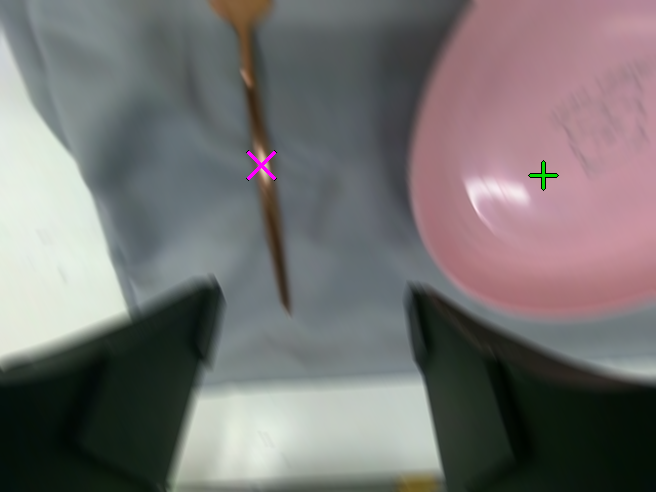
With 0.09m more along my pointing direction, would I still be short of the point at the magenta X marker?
no
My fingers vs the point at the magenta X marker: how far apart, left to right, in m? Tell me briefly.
Around 0.026m left.
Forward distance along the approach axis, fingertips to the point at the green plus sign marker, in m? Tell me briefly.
0.072m along the approach axis.
